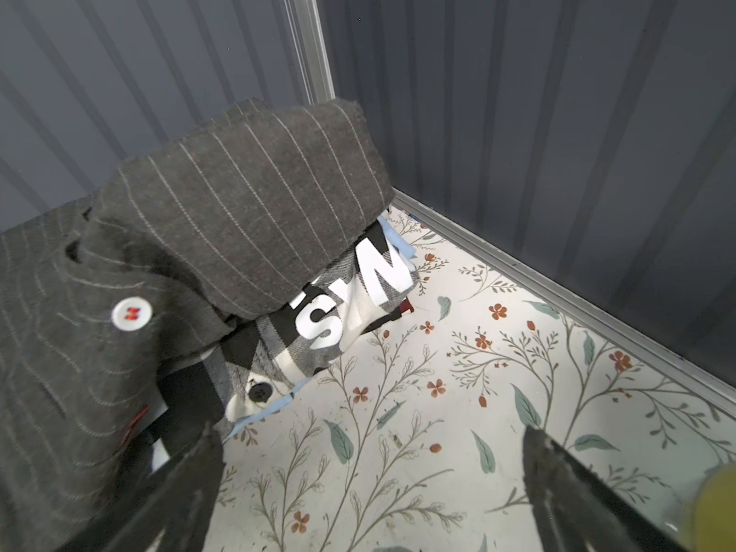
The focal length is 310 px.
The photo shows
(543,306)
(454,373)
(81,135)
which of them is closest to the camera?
(454,373)

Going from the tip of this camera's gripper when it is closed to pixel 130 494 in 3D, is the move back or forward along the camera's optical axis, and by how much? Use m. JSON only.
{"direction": "back", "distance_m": 0.020}

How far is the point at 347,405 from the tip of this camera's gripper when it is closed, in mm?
171

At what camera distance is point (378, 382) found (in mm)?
266

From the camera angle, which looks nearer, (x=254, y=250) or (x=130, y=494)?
(x=130, y=494)

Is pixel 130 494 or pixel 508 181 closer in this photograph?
pixel 130 494

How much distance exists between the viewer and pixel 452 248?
0.359 meters

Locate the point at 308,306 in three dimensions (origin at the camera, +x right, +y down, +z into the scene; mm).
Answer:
(-36, 17, 187)

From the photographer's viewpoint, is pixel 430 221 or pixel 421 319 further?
pixel 430 221

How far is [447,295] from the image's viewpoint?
316mm

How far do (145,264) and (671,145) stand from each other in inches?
12.76

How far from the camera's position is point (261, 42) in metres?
0.472

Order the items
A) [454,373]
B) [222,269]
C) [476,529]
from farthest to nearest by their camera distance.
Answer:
[454,373]
[476,529]
[222,269]

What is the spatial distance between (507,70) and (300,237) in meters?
0.267

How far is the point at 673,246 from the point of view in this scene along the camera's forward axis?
244 mm

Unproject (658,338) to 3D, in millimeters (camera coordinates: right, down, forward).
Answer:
(281, 56, 294)

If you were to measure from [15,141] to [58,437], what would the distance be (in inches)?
17.27

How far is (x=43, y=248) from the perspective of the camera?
0.707 feet

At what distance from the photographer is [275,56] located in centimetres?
49.2

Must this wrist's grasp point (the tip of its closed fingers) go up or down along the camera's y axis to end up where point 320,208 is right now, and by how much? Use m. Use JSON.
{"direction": "up", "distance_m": 0.077}

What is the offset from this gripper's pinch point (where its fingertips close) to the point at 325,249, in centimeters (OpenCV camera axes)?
(-2.3, -6.1, 5.4)

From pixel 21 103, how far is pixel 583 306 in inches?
26.36

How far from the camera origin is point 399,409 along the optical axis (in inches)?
9.82

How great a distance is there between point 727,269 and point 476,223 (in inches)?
9.32

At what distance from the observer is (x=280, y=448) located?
24.5 centimetres

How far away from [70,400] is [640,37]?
36.2 centimetres

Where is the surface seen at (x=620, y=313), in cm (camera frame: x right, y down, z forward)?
(26.0, 3.5, 31.2)
